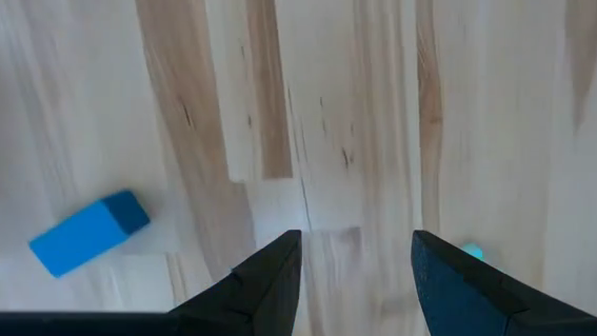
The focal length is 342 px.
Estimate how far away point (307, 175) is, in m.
0.231
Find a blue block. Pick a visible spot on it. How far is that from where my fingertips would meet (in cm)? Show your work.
Where the fingertips would meet: pixel (362, 248), depth ~ 11.0 cm
Blue block: pixel (88, 233), depth ~ 20.9 cm
Forward = object depth - fingertip depth = 20.9 - 11.0 = 9.9 cm
Right of the fingertips ~ -16.0 cm
Down from the fingertips ~ 0.8 cm
Distance = sqrt(forward**2 + right**2 + down**2) = sqrt(9.9**2 + (-16.0)**2 + 0.8**2) = 18.8 cm
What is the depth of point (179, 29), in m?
0.210
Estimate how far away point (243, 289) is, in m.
0.067
